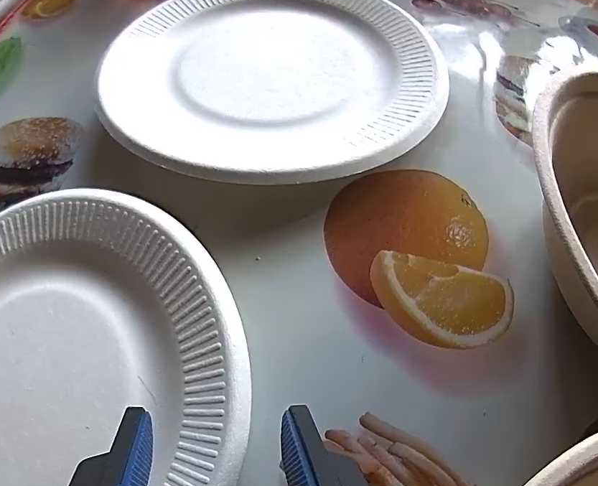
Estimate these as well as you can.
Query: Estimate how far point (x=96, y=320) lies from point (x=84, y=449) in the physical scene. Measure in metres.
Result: 0.049
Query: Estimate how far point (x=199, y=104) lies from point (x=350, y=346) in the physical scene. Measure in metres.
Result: 0.131
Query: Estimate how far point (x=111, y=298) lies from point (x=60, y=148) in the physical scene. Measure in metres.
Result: 0.111
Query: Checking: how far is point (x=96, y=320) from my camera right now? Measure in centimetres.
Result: 15.2
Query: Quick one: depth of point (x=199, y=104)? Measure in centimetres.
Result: 20.1
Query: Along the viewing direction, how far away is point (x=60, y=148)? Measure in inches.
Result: 8.4
